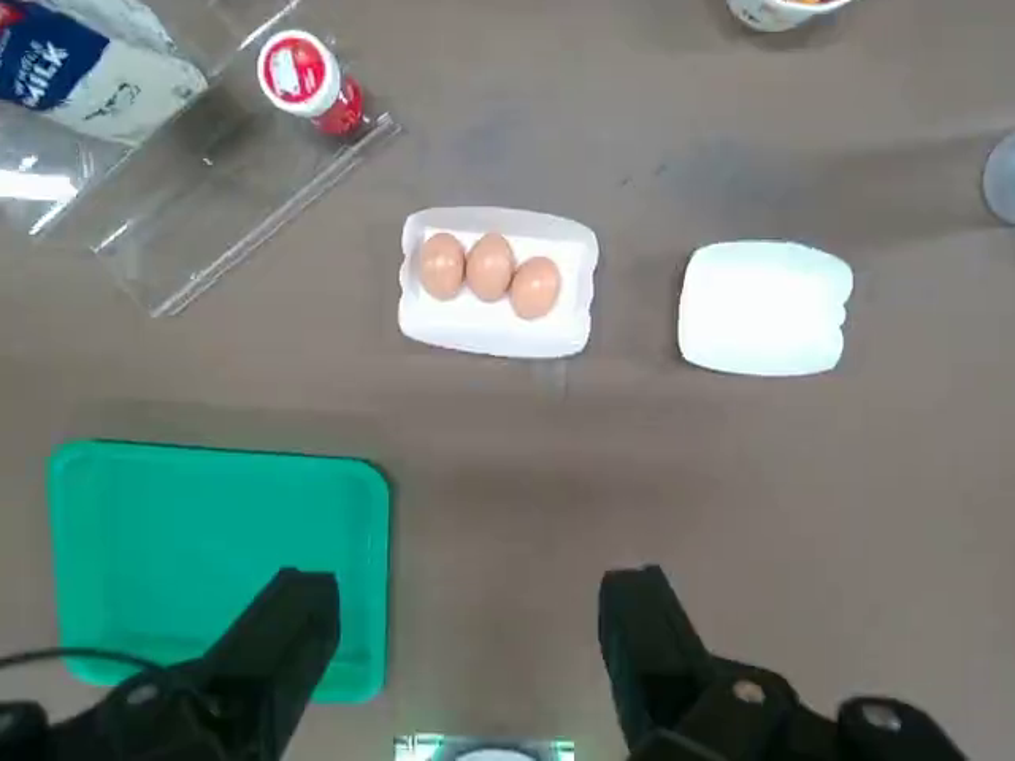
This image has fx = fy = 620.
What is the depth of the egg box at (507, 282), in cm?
55.9
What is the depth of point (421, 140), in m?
0.542
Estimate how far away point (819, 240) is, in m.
0.554
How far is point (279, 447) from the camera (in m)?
0.603
